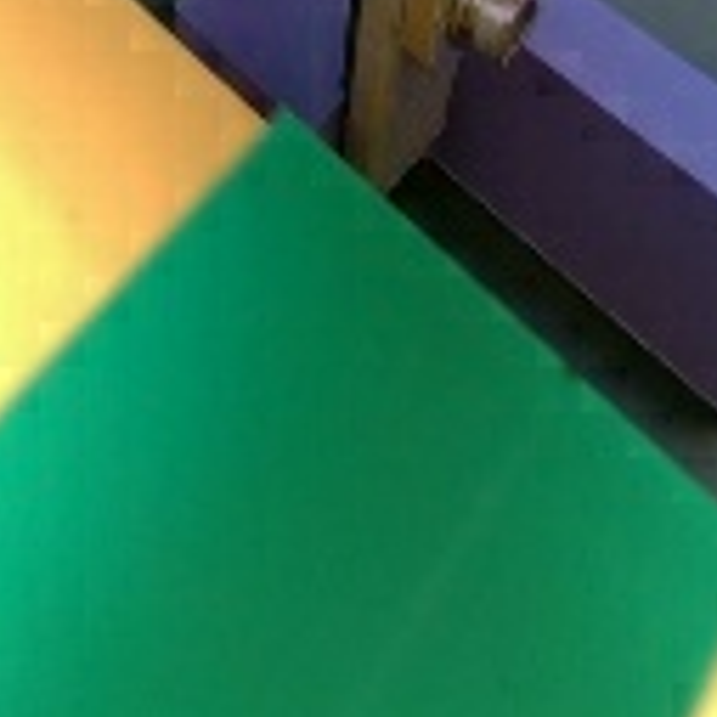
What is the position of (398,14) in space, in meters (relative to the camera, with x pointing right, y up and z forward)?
(0.005, 0.034, 0.114)

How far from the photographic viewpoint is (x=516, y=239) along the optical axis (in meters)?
0.16

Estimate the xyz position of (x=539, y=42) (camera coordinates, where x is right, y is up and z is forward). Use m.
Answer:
(0.028, 0.037, 0.137)

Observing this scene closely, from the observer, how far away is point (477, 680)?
0.05m

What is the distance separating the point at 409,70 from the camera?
0.410 ft

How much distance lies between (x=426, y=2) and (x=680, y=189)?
1.78 inches

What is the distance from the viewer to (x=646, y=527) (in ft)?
0.17

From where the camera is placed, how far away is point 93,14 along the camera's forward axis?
104 mm

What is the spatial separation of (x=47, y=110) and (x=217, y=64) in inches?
1.74

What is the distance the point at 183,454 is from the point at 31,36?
2.64 inches

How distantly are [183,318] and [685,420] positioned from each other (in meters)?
0.12

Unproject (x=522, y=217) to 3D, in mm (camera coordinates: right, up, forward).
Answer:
(27, 18, 149)

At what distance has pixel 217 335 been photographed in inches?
2.14

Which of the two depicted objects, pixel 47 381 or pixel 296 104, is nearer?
pixel 47 381

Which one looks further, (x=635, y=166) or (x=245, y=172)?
(x=635, y=166)

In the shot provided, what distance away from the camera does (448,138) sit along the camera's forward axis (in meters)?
0.16

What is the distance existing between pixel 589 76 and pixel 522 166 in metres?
0.01

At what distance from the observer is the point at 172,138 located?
0.317ft

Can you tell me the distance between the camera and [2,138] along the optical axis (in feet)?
0.31
